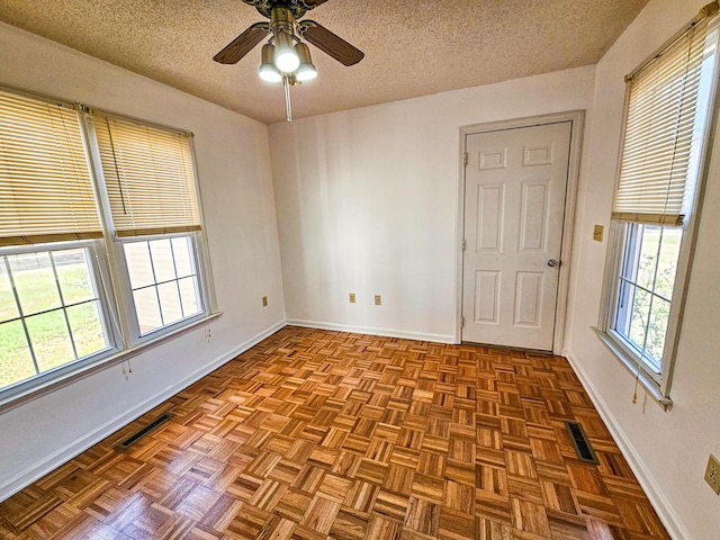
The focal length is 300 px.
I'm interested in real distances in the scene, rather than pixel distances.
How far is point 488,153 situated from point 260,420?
280 cm

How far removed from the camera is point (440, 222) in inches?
113

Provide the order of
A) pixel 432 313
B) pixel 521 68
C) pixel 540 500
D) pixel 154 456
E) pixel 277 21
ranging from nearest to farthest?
pixel 277 21 → pixel 540 500 → pixel 154 456 → pixel 521 68 → pixel 432 313

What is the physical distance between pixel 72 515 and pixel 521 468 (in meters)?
2.24

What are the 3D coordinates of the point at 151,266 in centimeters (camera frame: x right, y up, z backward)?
(-157, 3, -224)

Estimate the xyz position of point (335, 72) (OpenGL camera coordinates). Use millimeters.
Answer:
(-176, 1436, -2172)

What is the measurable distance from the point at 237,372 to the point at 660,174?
3.15 m

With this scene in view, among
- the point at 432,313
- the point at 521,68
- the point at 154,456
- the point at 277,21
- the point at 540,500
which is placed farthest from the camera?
the point at 432,313

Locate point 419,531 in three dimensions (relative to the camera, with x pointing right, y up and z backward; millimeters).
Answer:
(256, -1133, -1293)

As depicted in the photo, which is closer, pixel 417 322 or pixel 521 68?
pixel 521 68

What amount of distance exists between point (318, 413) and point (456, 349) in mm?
1513

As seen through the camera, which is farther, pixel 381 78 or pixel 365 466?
pixel 381 78

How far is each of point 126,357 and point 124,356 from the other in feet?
0.08

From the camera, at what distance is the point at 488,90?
2.53 m

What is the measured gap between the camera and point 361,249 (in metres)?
3.25

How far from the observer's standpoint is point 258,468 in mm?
1656

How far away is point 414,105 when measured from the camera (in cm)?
276

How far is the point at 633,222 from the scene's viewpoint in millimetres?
1634

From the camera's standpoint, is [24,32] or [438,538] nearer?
[438,538]

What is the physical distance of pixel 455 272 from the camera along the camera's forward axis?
290 centimetres

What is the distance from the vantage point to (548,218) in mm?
2555

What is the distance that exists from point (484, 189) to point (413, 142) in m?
0.79

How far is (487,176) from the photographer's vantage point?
2.65 m
